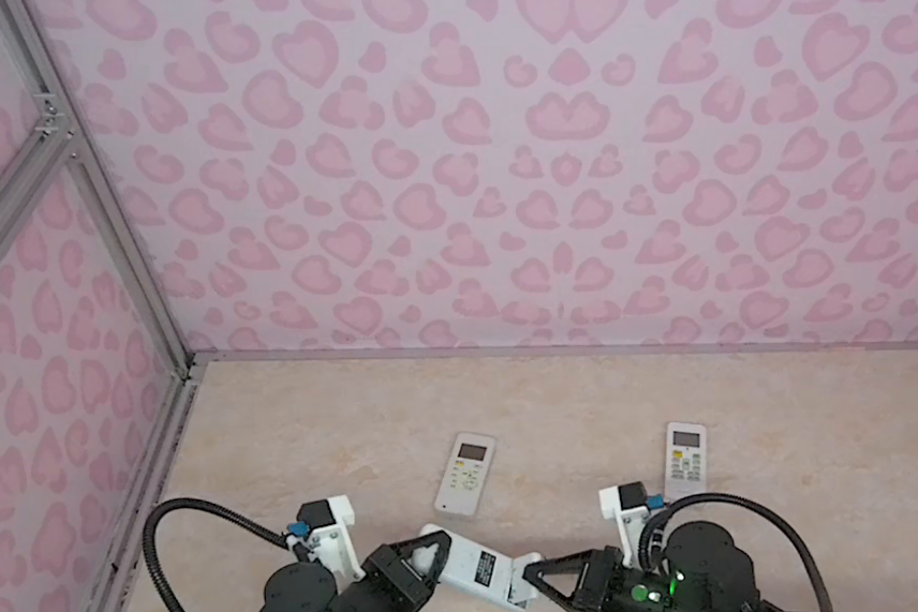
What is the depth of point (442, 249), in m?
1.121
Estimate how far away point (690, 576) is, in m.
0.662
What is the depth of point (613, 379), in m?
1.201
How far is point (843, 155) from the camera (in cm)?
102.3
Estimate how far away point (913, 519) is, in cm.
104.8
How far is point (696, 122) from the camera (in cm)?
98.8
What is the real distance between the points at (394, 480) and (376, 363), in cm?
22.4
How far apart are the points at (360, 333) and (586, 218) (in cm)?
39.5
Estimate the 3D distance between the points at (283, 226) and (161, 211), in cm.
15.6
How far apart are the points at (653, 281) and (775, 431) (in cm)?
27.8
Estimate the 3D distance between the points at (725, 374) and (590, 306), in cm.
23.0
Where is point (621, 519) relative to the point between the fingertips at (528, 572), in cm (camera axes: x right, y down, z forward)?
9.2, -5.7, -2.1
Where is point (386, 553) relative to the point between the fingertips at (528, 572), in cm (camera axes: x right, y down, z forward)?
-13.1, -3.2, -7.6
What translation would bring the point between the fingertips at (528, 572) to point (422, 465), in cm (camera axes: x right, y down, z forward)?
-14.2, -9.3, 28.0
